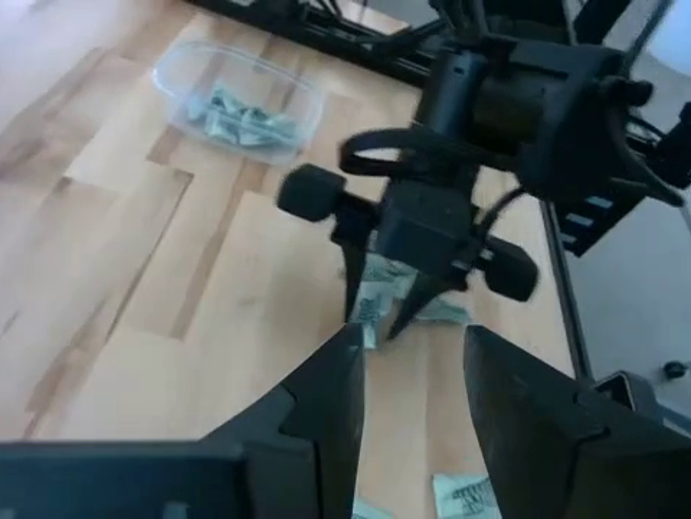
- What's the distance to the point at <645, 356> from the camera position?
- 1581 millimetres
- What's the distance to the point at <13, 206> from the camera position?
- 345 millimetres
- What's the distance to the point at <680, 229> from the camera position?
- 2144 millimetres
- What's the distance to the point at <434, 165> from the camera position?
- 292 millimetres
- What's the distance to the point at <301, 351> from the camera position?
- 338 millimetres
